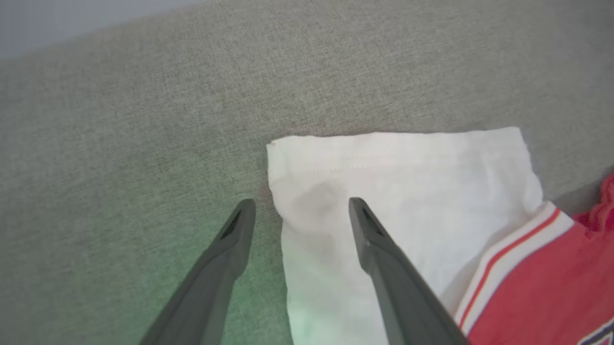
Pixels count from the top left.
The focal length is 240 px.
**Question:** Between the surface at x=263, y=34 and the surface at x=281, y=278, what's closest to the camera?
**Answer:** the surface at x=281, y=278

**Question:** For this image, determine the depth of the surface at x=325, y=282. I need it in centimeters. Roughly is fine. Say it as you would aloud.
**Answer:** thirteen centimetres

**Question:** How far off is the surface at x=546, y=174 from whoever took this picture, in centimeters? Roughly is fine. Say it as you would aloud.
**Answer:** seventeen centimetres

**Question:** Please estimate how far the surface at x=292, y=320 lies from the surface at x=325, y=282. I need it in centimeters. Roughly is fine. Say it as you would aloud.
**Answer:** three centimetres

**Question:** need distance the surface at x=315, y=216 to the surface at x=281, y=278
I need it in centimeters. Roughly is fine. Say it as you would aloud.
**Answer:** four centimetres

**Question:** What's the range from the camera to the surface at x=234, y=124, in centimeters? Roughly is fine. Say it as you would aloud.
**Answer:** fifteen centimetres

**Question:** Is the surface at x=292, y=320 more than 30 centimetres from where the picture was taken? Reply YES or NO.
**Answer:** NO

